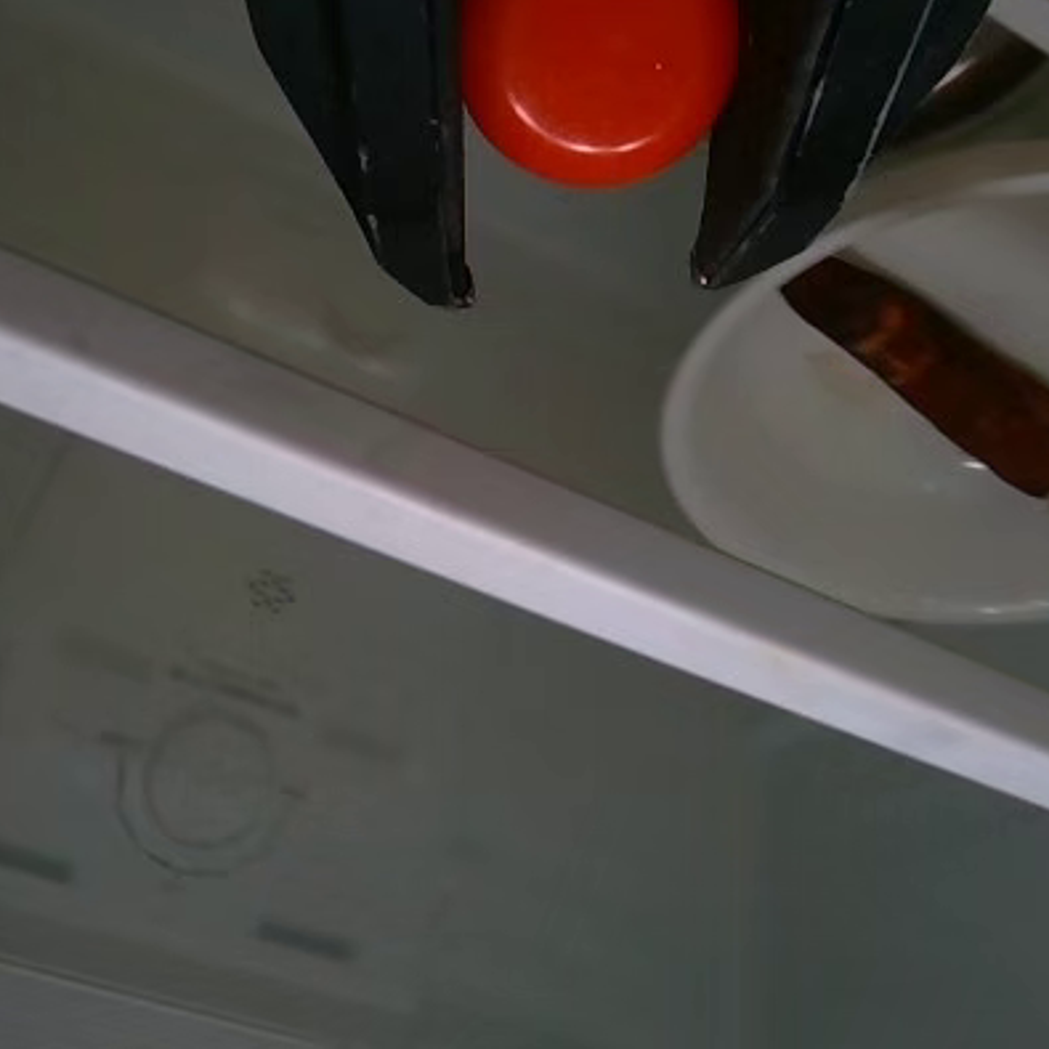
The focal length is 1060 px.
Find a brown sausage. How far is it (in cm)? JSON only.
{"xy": [949, 381], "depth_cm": 26.1}
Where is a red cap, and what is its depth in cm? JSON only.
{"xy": [596, 33], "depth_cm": 8.1}
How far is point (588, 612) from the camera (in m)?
0.149
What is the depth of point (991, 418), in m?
0.266
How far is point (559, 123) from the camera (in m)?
0.083
